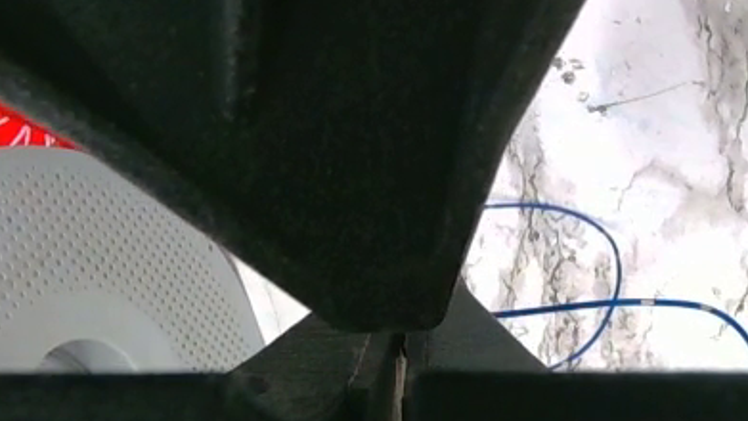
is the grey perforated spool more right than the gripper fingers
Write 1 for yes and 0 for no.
0
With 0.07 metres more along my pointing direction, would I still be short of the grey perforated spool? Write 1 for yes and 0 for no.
0
